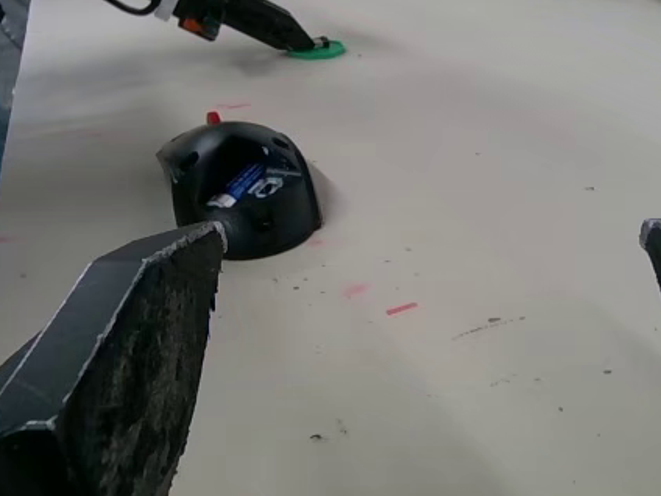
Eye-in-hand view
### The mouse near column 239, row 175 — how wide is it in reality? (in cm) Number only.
5.8

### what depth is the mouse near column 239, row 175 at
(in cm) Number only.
25.5

